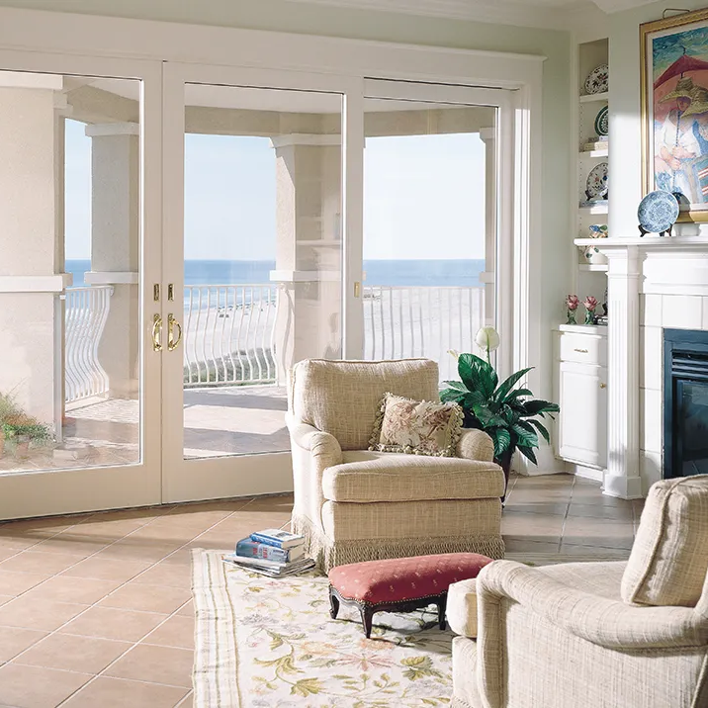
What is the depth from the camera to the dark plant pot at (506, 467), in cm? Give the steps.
Opposite edges: (507, 450), (503, 504)
Actual span parallel to the image plane ≈ 28.2 cm
Apparent span = sqrt((507 - 503)^2 + (504 - 450)^2) = 54 px
Focal length ≈ 1020 px
Distance from the camera = focal length * actual span / apparent span = 1020 * 28.2 / 54 = 532.7 cm
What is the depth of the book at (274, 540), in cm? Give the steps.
Opposite edges: (253, 532), (302, 544)
Actual span parallel to the image plane ≈ 21.4 cm
Apparent span = sqrt((302 - 253)^2 + (544 - 532)^2) = 50 px
Distance from the camera = focal length * actual span / apparent span = 1020 * 21.4 / 50 = 436.6 cm
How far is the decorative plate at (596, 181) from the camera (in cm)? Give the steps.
Opposite edges: (598, 163), (595, 200)
Actual span parallel to the image plane ≈ 23.3 cm
Apparent span = sqrt((598 - 595)^2 + (200 - 163)^2) = 37 px
Distance from the camera = focal length * actual span / apparent span = 1020 * 23.3 / 37 = 642.3 cm
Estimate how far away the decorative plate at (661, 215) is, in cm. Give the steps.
Opposite edges: (661, 189), (661, 236)
Actual span parallel to the image plane ≈ 25.2 cm
Apparent span = 236 - 189 = 47 px
Distance from the camera = focal length * actual span / apparent span = 1020 * 25.2 / 47 = 546.9 cm
